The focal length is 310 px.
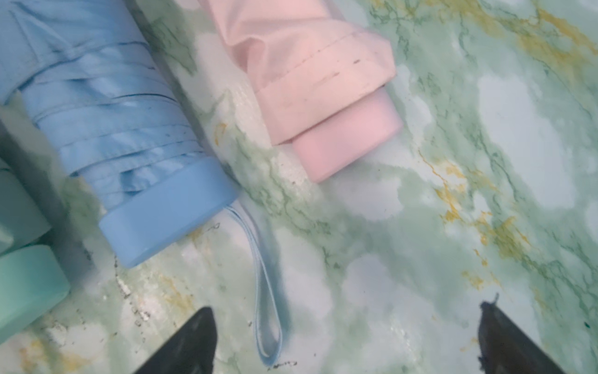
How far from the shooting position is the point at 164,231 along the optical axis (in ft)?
0.476

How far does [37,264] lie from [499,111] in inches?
9.44

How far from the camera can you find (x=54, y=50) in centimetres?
13.8

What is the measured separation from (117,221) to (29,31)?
0.081 m

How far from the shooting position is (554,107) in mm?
167

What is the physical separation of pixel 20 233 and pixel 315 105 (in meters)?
0.135

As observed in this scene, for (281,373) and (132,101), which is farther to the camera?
(281,373)

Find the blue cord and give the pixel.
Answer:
(266,299)

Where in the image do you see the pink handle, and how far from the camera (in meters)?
(349, 140), 0.143 meters

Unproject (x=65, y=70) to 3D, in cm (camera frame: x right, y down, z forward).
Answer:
(-9.6, -4.7, 13.9)

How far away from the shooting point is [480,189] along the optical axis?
0.170m

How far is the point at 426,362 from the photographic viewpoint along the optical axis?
17.1 cm

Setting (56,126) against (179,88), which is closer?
(56,126)

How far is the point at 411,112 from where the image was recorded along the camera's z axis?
0.562ft

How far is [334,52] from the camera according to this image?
0.128 meters

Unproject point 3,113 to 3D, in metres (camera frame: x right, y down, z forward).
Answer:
(-0.152, -0.037, 0.180)

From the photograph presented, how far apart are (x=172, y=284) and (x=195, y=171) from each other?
6.1cm

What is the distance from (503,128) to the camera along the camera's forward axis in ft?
0.554
